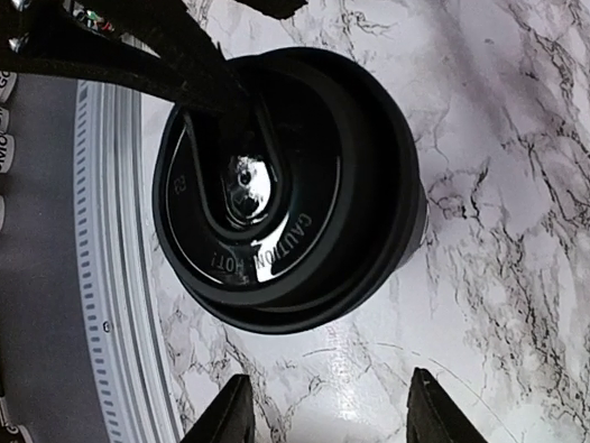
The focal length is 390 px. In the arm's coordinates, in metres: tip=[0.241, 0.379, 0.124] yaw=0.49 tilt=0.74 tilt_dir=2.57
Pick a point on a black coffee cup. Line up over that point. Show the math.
Black coffee cup: at (288, 215)
Going straight down, the gripper lands at: (414, 327)
Error right in the picture ≈ -0.006 m
Error up in the picture ≈ 0.048 m
Picture right, in the arm's axes = (cos(yaw), sin(yaw)) = (cos(0.49), sin(0.49)) = (0.882, 0.471)
Picture up, in the arm's axes = (-sin(yaw), cos(yaw)) = (-0.471, 0.882)
Move = error right · picture right + error up · picture up = -0.006 · (0.882, 0.471) + 0.048 · (-0.471, 0.882) = (-0.028, 0.040) m
Goal = tip + move = (0.241, 0.379) + (-0.028, 0.040) = (0.213, 0.419) m
Distance to move = √((-0.028)² + 0.040²) = 0.049 m
Lined up before moving (within 0.02 m)? 0.049 ≥ 0.02, so no
